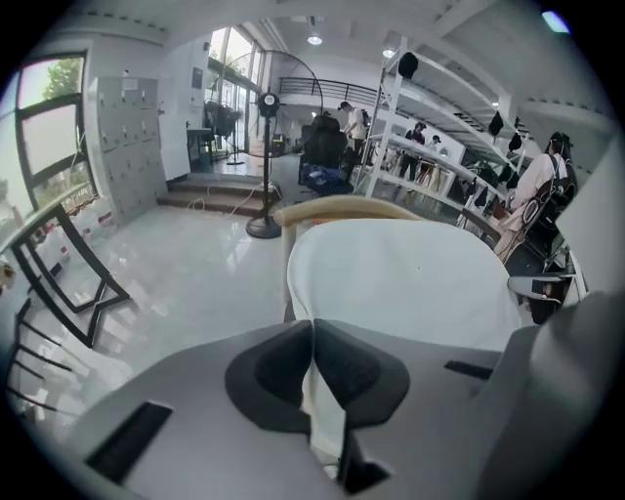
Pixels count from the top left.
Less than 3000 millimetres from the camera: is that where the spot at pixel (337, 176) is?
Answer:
yes
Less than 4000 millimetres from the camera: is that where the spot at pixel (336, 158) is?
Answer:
yes
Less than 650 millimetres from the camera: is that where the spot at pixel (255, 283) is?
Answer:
no
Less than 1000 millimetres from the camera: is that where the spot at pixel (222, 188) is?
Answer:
no
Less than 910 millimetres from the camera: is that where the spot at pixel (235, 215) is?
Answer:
no
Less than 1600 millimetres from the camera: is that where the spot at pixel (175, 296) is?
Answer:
yes
